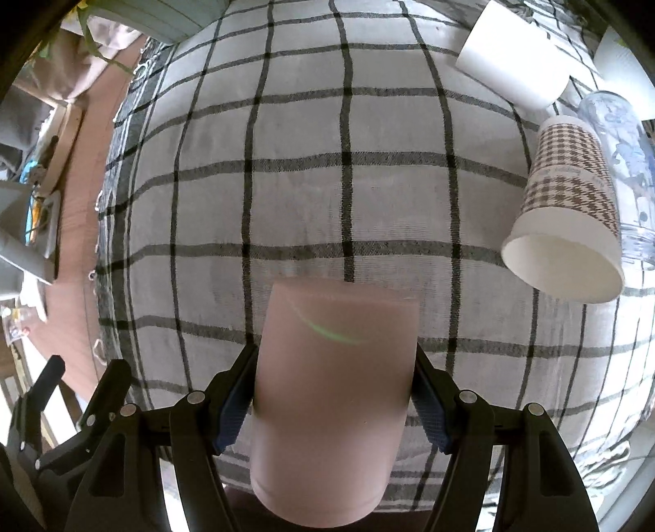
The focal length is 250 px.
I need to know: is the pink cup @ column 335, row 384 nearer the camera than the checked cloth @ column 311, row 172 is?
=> Yes.
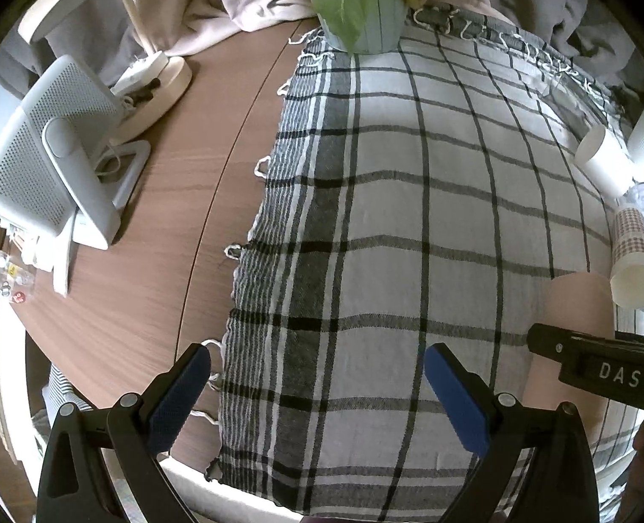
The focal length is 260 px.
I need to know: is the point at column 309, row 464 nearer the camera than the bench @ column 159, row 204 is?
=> Yes.
